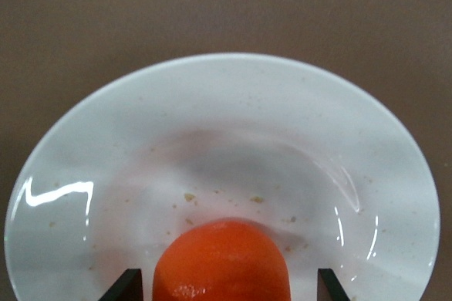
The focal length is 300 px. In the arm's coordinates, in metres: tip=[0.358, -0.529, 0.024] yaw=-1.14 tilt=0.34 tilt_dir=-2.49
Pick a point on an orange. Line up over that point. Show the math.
Orange: pixel (221, 281)
Going straight down, the gripper lands at: (230, 275)
Gap right in the image ≈ -0.004 m
Gap up in the image ≈ 0.023 m
Image right, in the arm's axes = (cos(yaw), sin(yaw)) = (cos(-1.14), sin(-1.14)) = (0.418, -0.909)
Image up, in the arm's axes = (-sin(yaw), cos(yaw)) = (0.909, 0.418)
Move = gap right × image right + gap up × image up = -0.004 × (0.418, -0.909) + 0.023 × (0.909, 0.418) = (0.019, 0.013) m
Target = tip + move = (0.358, -0.529) + (0.019, 0.013) = (0.377, -0.516) m
Distance to move = √(0.019² + 0.013²) = 0.023 m
Lined up already (within 0.02 m)? 0.023 ≥ 0.02, so no
